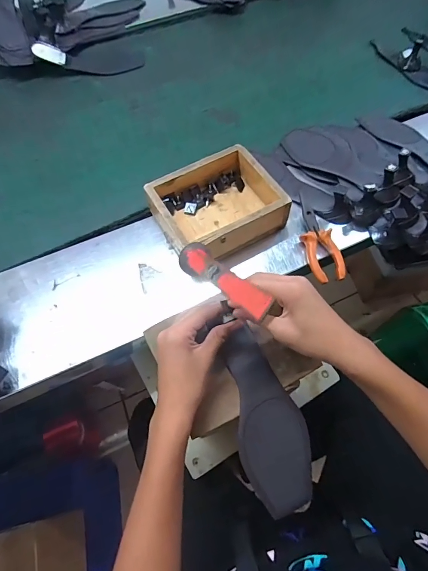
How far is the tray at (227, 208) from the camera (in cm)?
54.4
